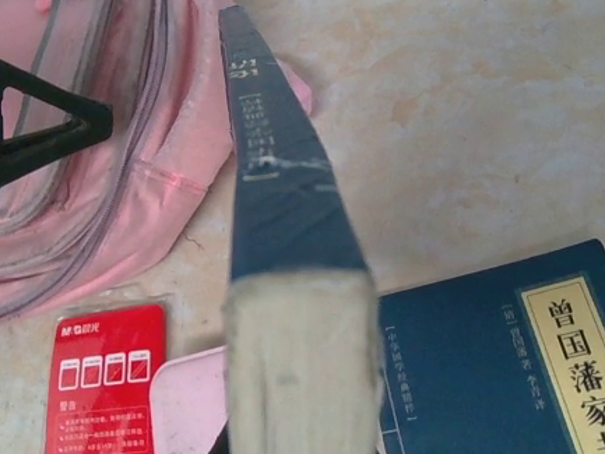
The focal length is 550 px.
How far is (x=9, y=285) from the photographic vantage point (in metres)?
0.35

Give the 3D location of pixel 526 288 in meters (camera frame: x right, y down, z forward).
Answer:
(0.112, 0.031, 0.274)

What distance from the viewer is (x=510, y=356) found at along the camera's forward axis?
0.869 ft

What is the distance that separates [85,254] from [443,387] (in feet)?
0.72

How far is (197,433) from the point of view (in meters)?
0.28

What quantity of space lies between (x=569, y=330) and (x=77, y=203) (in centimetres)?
28.9

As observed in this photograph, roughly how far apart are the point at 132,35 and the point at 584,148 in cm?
28.6

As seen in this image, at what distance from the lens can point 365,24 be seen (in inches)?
14.52

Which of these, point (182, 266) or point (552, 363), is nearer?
point (552, 363)

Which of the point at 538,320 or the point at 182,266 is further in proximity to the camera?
the point at 182,266

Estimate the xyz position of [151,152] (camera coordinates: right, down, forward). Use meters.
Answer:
(-0.085, -0.042, 0.305)

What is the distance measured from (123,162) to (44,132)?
5.1 cm

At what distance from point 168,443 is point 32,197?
168 mm

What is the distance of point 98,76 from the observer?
348 millimetres

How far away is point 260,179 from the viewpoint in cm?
8.0

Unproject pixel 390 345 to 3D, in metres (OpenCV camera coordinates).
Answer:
(0.045, 0.061, 0.282)

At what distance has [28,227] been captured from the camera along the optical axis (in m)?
0.34

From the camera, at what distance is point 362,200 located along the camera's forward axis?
32.9 centimetres

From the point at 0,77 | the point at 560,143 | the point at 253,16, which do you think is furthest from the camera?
the point at 253,16

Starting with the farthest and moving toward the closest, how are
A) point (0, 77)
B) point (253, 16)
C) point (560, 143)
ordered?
point (253, 16), point (560, 143), point (0, 77)

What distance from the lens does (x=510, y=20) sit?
33.8 centimetres

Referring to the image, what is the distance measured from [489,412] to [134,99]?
0.27 meters
